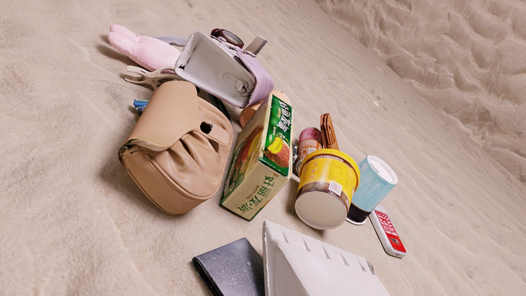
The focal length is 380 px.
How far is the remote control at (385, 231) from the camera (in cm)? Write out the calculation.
Edges: (375, 207), (401, 258)
Actual span parallel to the image plane ≈ 12.5 cm
Span in the image = sqrt((401 - 375)^2 + (258 - 207)^2) = 57 px
Depth = focal length * actual span / span in the image = 380 * 12.5 / 57 = 83.3 cm
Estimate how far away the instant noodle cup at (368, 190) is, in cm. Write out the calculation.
Edges: (390, 167), (346, 220)
Actual span parallel to the image plane ≈ 14.5 cm
Span in the image = sqrt((390 - 346)^2 + (220 - 167)^2) = 69 px
Depth = focal length * actual span / span in the image = 380 * 14.5 / 69 = 79.9 cm
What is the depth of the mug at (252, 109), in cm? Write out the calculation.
Edges: (239, 121), (288, 98)
Actual span parallel to the image plane ≈ 12.1 cm
Span in the image = sqrt((288 - 239)^2 + (121 - 98)^2) = 54 px
Depth = focal length * actual span / span in the image = 380 * 12.1 / 54 = 85.1 cm
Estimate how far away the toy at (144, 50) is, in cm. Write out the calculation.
Edges: (107, 37), (175, 63)
Actual span parallel to the image plane ≈ 14.5 cm
Span in the image = sqrt((175 - 107)^2 + (63 - 37)^2) = 73 px
Depth = focal length * actual span / span in the image = 380 * 14.5 / 73 = 75.5 cm
